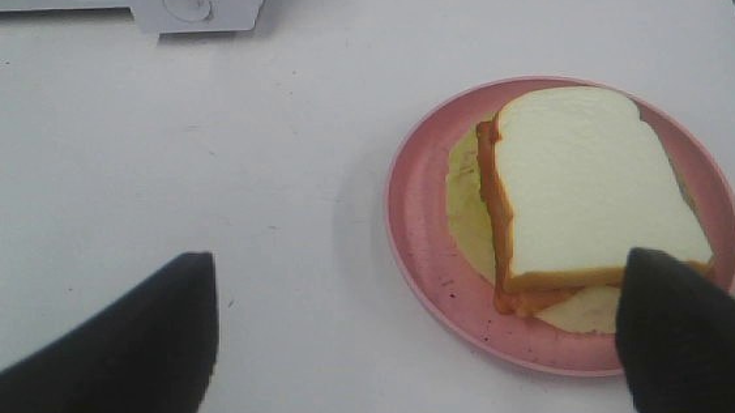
Relative to the jaws, the side-to-side position of the sandwich at x=588, y=192 is 0.101 m right.
Looking through the camera, the pink plate at x=426, y=233 is about 0.405 m away.
The TCP must translate sideways to align with the pink plate at x=426, y=233, by 0.011 m right.
The forward distance from the fingertips along the gripper's axis to the sandwich at x=588, y=192 is 0.227 m.
